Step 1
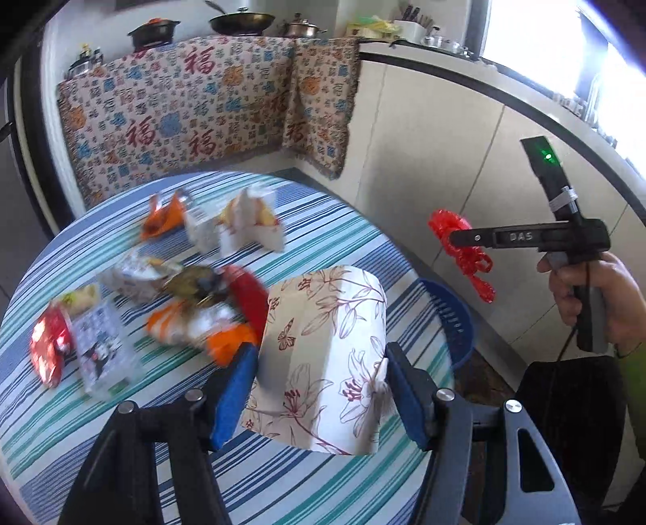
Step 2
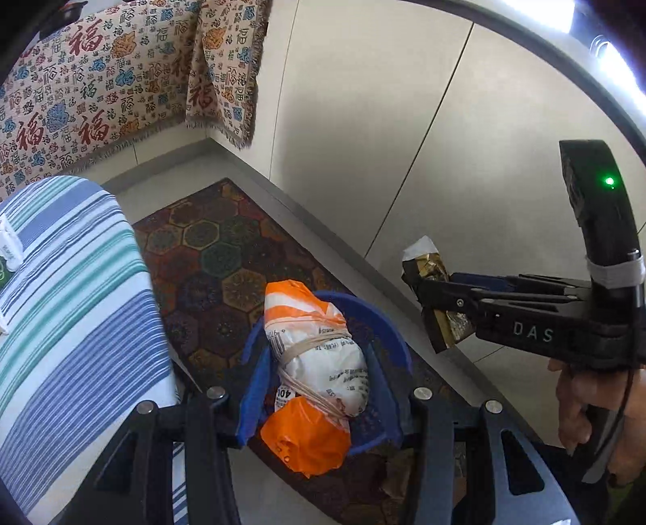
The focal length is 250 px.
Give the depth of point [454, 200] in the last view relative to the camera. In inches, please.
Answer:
about 15.6 in
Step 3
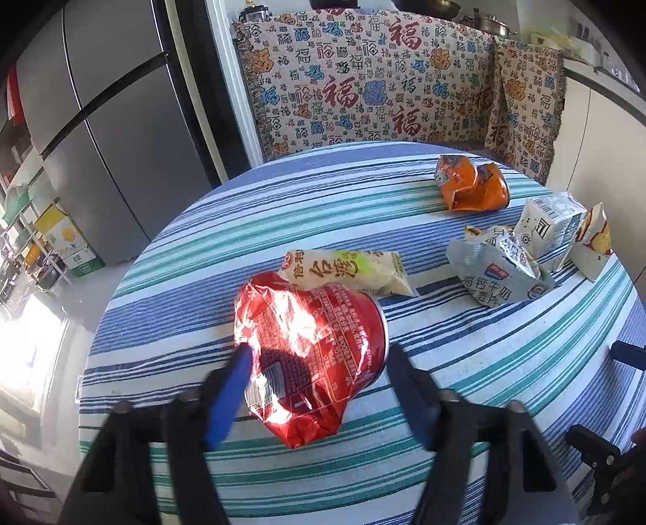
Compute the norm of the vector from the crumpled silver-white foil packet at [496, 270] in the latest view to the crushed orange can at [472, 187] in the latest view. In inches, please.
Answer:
about 4.7 in
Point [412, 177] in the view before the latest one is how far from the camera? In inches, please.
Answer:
about 17.0 in
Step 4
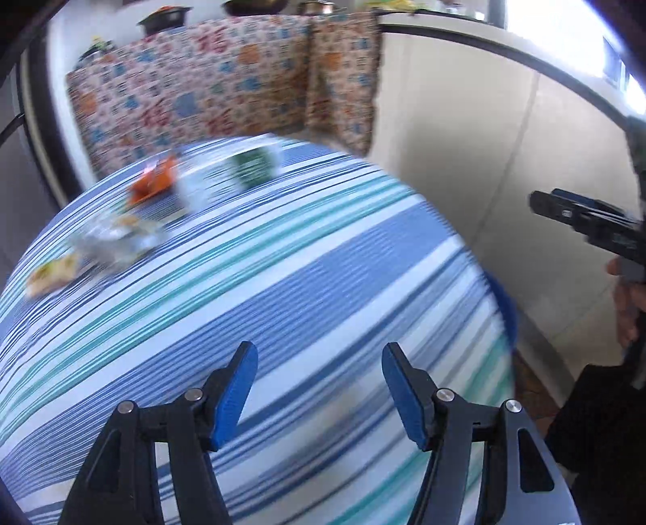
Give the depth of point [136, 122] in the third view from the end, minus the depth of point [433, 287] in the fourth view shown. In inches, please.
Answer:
15.7 in
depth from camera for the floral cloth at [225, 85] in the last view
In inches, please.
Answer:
about 25.5 in
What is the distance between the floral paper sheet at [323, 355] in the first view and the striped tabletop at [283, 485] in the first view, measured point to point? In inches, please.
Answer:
about 5.0 in
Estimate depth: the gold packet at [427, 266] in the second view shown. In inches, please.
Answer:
about 7.1 in
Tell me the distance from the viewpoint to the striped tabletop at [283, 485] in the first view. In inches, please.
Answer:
about 5.1 in
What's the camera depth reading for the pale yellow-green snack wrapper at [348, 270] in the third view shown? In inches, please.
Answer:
about 6.0 in
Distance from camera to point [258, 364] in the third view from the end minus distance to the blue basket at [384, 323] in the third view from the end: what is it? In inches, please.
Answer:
about -11.7 in
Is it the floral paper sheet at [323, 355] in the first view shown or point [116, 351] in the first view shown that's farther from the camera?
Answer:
point [116, 351] in the first view shown
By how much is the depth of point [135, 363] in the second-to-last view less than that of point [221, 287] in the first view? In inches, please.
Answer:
2.2 in
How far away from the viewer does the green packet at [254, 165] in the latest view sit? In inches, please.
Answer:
about 8.9 in
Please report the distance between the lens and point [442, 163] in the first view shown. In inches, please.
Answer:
about 24.0 in
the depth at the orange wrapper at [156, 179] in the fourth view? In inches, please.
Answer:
about 8.7 in
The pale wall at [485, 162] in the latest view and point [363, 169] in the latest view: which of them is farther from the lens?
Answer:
the pale wall at [485, 162] in the latest view
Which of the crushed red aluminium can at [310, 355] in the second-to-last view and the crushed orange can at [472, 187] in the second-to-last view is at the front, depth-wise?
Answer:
the crushed red aluminium can
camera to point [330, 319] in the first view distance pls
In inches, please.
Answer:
about 3.8 in
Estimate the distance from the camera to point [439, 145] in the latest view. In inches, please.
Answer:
about 23.7 in
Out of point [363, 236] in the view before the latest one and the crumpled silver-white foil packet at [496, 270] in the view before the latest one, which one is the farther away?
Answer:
point [363, 236] in the view before the latest one
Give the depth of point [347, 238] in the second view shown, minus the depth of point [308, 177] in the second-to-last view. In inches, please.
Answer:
14.8 in
